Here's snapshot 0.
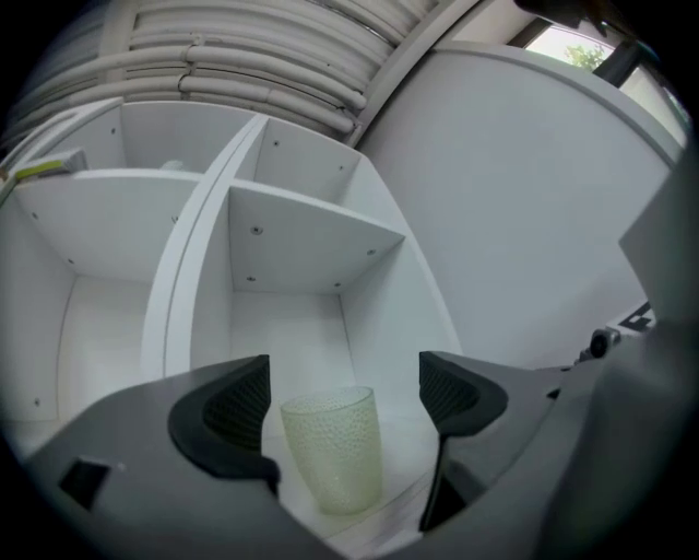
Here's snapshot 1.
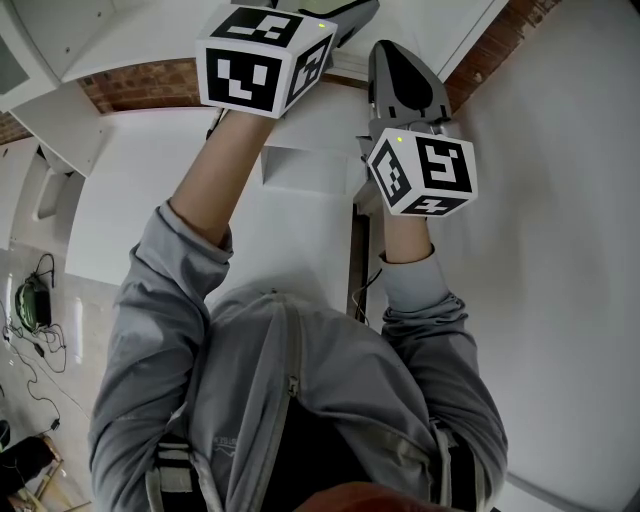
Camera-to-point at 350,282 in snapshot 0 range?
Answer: By my estimate, the point at 350,282 in snapshot 0 is 14.6 inches from the camera.
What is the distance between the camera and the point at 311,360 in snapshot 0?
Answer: The image puts the point at 311,360 in snapshot 0 at a depth of 12.6 inches.
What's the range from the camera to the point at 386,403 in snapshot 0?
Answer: Seen from the camera, the point at 386,403 in snapshot 0 lies at a depth of 10.4 inches.
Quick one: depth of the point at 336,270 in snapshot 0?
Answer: Looking through the camera, the point at 336,270 in snapshot 0 is about 12.3 inches away.
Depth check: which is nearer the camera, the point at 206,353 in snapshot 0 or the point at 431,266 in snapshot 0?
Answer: Between the point at 206,353 in snapshot 0 and the point at 431,266 in snapshot 0, the one more in the foreground is the point at 206,353 in snapshot 0.
